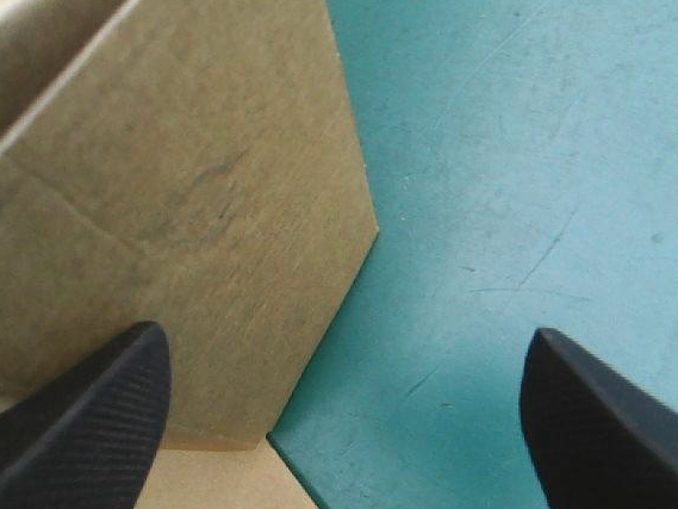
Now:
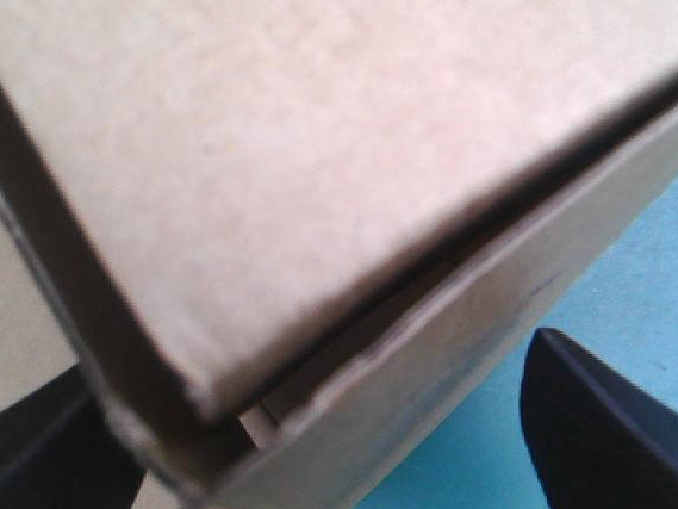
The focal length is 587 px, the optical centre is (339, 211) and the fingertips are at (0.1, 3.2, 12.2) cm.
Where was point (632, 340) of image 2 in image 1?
[444, 254]
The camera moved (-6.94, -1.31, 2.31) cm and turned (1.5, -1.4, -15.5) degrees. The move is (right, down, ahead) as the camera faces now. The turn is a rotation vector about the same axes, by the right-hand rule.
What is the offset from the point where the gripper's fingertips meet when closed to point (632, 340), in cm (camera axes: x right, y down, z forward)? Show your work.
In image 1: (444, 254)
Lens distortion: small
Without the rotation = (444, 254) rotated by (-1.5, 1.4, 15.5) degrees = (441, 298)
Shift in x = 441 − 632 = -191 px
Pixels from centre = 441 − 339 = 102 px
Depth = (focal length × move right − pixels from centre × move ahead) ÷ shift = (587 × (-6.94) − 102 × 2.31) ÷ (-191) = (-4073.78 − 235.62) ÷ (-191) = -4309.4 ÷ (-191) = 22.6 cm
Right of the camera ≈ 11.1 cm
Down from the camera ≈ 4.9 cm
From the fingertips = (right, down, depth) − fingertips = (11.1, 4.9, 22.6) − (0.1, 3.2, 12.2) = (11.0, 1.7, 10.4) cm
Would closing now pinch that exact spot? no
